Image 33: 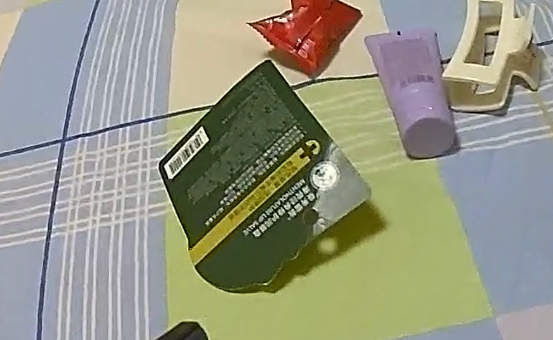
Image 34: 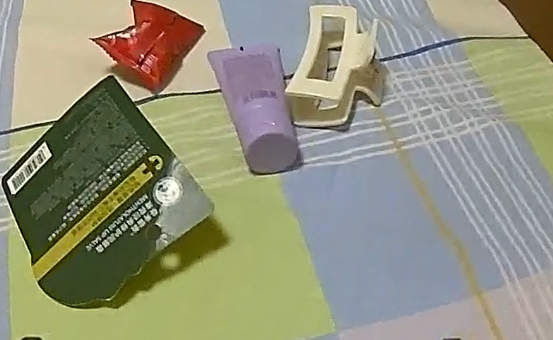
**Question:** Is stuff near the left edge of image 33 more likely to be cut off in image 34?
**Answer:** Yes.

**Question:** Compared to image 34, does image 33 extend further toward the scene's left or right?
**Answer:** Left.

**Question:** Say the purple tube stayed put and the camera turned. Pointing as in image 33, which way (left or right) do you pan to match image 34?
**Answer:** Right.

